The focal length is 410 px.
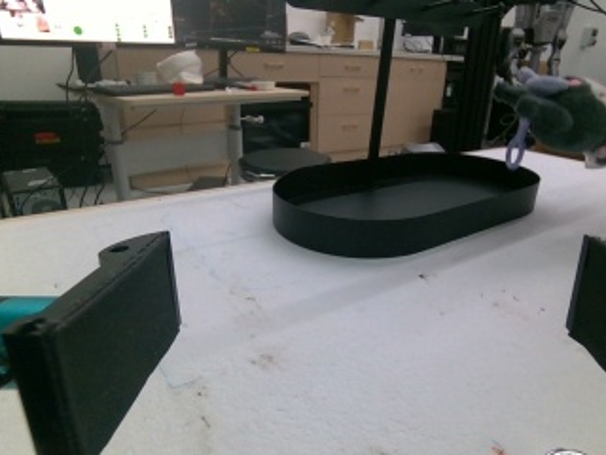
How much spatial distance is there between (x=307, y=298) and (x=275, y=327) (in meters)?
0.032

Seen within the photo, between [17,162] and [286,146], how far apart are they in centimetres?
159.9

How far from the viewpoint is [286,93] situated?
5.341ft

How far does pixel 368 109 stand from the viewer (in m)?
3.117

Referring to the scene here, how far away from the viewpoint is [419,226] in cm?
29.4

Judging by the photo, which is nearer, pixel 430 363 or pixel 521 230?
pixel 430 363

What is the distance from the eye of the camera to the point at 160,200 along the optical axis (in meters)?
0.406

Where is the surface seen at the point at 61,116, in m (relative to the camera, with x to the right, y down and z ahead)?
(-1.320, -0.609, 2.323)

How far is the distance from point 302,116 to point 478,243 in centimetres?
278.3

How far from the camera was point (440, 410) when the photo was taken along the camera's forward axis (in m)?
0.165

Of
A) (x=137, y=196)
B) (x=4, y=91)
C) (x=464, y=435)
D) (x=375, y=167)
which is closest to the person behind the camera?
(x=464, y=435)

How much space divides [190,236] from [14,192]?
1413 millimetres

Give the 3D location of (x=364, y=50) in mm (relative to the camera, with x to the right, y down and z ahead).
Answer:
(442, -1268, 2900)

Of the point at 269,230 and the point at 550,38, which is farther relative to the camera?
the point at 550,38

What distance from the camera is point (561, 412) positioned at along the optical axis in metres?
0.164

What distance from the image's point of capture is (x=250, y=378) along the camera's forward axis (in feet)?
0.603

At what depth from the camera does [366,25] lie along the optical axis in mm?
3052
